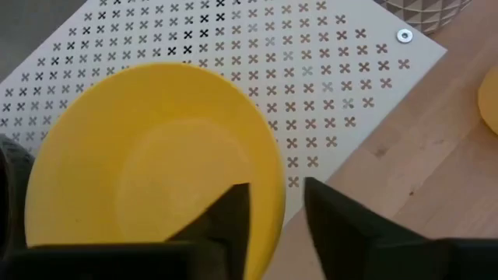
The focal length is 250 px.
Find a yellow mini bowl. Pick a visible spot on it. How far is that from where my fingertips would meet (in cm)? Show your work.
Where the fingertips would meet: at (274, 186), depth ≈ 11.0 cm
Yellow mini bowl: at (148, 179), depth ≈ 13.8 cm
Forward = object depth − fingertip depth = 13.8 − 11.0 = 2.8 cm
Right of the fingertips ≈ -6.7 cm
Down from the fingertips ≈ 0.1 cm
Total distance = √(forward² + right² + down²) = √(2.8² + (-6.7)² + 0.1²) = 7.3 cm
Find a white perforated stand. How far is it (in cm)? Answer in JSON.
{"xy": [311, 70], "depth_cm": 15.4}
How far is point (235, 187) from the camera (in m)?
0.094
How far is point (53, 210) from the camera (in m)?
0.113
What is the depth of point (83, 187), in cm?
12.5
